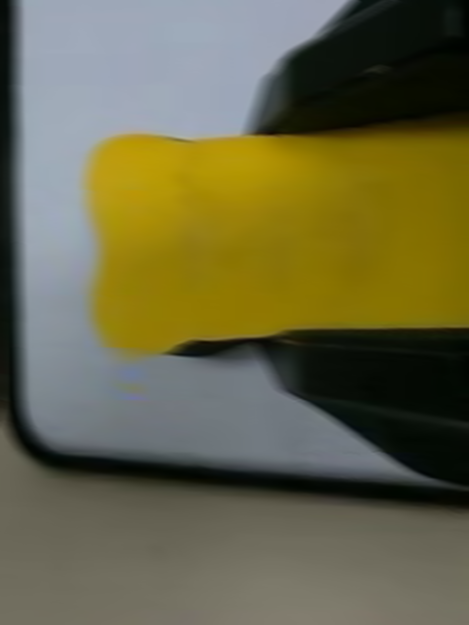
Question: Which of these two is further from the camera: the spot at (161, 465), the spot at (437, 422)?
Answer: The spot at (161, 465).

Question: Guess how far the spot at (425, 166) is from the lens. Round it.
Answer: 8cm.

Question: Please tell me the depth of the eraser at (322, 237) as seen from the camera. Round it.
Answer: 8cm.

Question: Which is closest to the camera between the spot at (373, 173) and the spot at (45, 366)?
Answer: The spot at (373, 173).

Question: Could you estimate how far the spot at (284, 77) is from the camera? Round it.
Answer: 8cm.

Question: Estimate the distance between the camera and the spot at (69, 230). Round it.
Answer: 12cm.

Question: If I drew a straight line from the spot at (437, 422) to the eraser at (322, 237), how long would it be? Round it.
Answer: 3cm.

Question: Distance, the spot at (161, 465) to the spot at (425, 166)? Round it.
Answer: 7cm.

